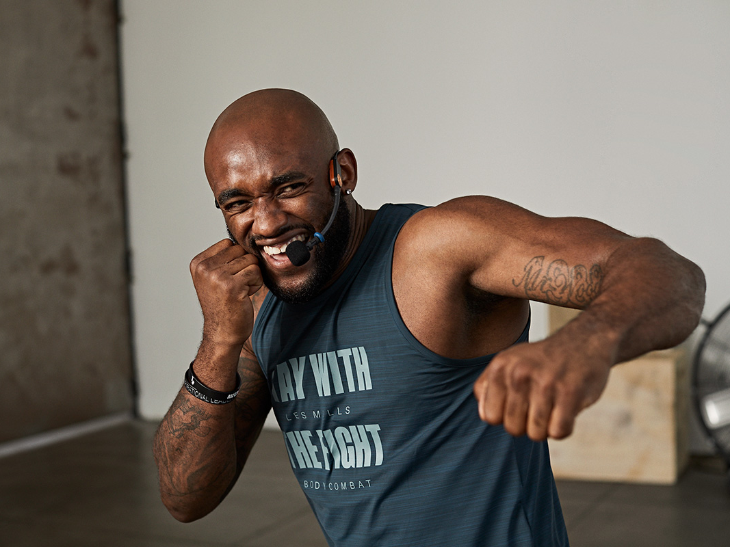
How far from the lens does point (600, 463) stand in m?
3.68

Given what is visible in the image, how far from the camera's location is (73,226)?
532cm

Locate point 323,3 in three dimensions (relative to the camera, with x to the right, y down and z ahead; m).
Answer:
(-0.26, -1.71, 4.82)

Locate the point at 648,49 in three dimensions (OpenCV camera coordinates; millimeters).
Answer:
(1453, -1150, 3963)

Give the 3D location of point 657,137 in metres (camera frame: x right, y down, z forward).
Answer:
(1.50, -0.70, 3.98)

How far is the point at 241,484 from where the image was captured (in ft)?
12.7

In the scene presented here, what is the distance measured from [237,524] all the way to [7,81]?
3322mm

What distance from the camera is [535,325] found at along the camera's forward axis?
439 cm

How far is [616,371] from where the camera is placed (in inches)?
142

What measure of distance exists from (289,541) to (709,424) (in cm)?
196

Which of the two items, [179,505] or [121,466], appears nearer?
[179,505]

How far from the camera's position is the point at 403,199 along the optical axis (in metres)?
4.66

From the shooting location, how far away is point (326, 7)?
15.8 feet

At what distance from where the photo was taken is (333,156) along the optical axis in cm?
145

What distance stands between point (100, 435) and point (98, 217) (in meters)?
1.55

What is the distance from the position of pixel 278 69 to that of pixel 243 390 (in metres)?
3.77

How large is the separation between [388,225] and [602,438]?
8.63 feet

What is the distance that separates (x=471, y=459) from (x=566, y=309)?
9.27 ft

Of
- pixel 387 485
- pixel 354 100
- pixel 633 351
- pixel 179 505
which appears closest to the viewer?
pixel 633 351

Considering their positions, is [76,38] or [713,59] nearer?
[713,59]

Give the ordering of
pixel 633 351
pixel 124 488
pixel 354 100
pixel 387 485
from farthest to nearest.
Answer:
pixel 354 100 > pixel 124 488 > pixel 387 485 > pixel 633 351

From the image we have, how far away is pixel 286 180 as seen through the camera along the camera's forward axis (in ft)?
4.51

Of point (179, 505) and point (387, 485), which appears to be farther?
point (179, 505)
